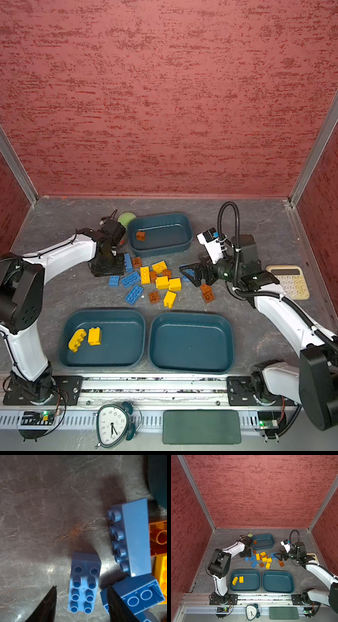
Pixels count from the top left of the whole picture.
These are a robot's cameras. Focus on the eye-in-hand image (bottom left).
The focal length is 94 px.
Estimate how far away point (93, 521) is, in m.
0.106
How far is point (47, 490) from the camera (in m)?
0.097
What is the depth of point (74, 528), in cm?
10.8
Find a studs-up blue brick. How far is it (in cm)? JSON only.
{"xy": [83, 583], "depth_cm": 10.3}
